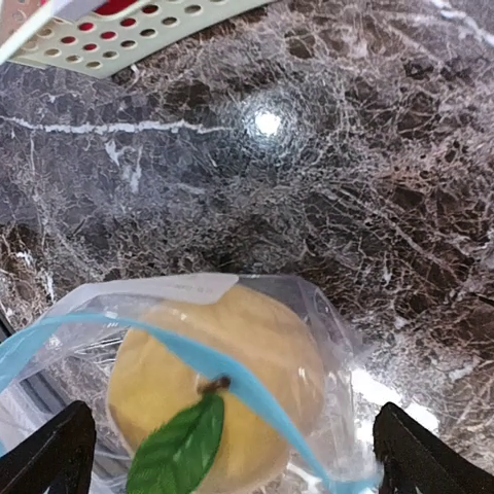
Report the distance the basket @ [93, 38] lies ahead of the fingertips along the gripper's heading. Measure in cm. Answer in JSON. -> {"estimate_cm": 12.3}
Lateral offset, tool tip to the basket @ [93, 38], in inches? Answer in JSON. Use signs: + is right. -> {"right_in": -2.9}
